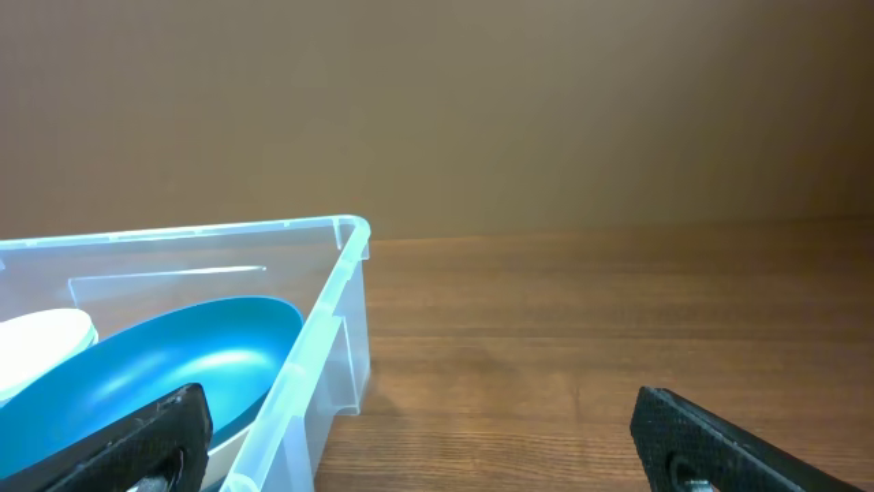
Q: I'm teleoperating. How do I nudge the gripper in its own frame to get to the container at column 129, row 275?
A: 0.276 m to the left, 0.119 m down, 0.275 m forward
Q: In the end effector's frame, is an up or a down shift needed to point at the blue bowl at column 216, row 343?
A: down
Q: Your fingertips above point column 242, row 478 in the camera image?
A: yes
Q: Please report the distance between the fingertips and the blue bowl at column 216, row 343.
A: 0.338 m
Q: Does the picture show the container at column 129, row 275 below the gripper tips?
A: no
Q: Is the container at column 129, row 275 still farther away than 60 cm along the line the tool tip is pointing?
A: no
